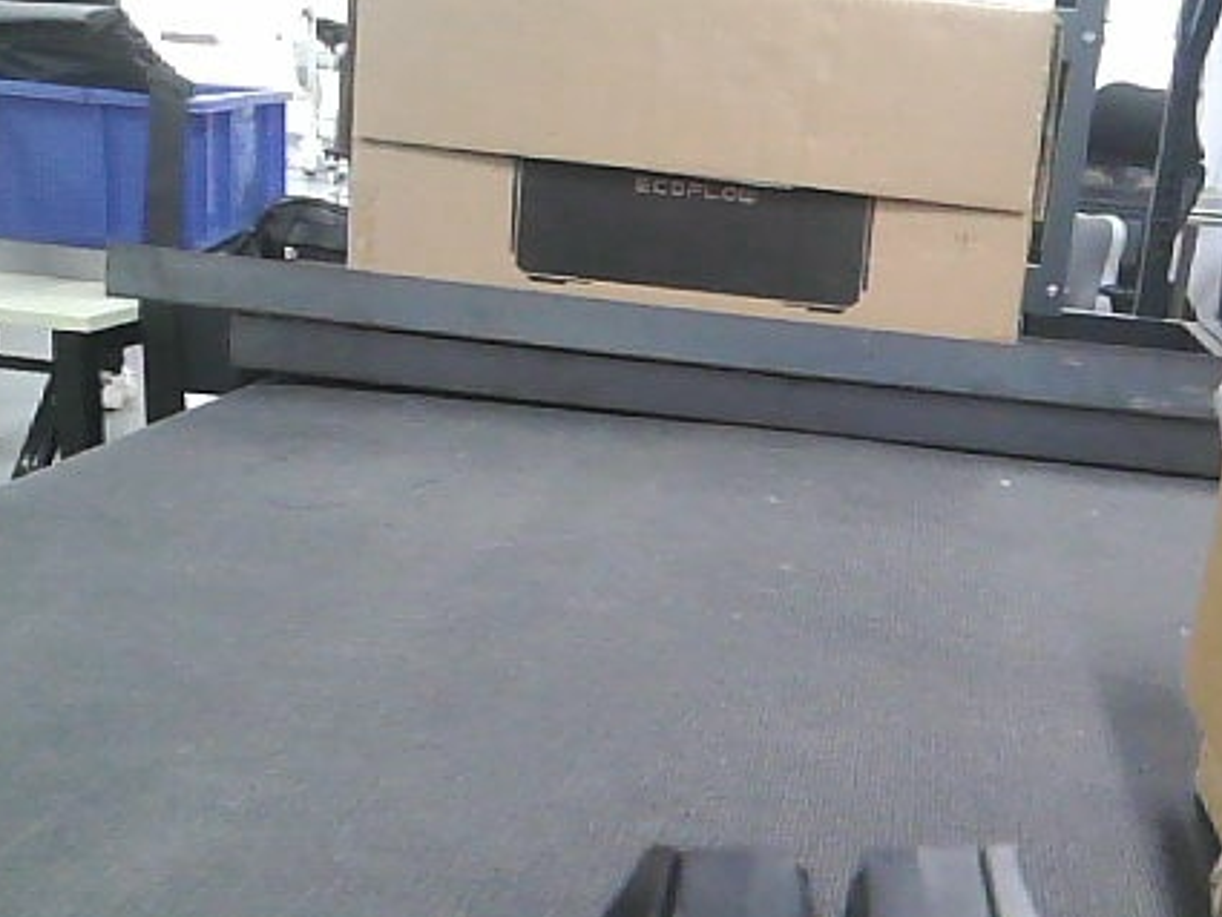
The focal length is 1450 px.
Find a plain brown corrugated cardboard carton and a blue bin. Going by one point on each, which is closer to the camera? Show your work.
Plain brown corrugated cardboard carton: at (734, 87), depth ~ 101.1 cm
Blue bin: at (56, 162), depth ~ 151.0 cm
Compare the depths: 101.1 < 151.0
Closer: plain brown corrugated cardboard carton
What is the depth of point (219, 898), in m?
0.41
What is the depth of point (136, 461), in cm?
84.0
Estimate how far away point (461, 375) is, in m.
1.05
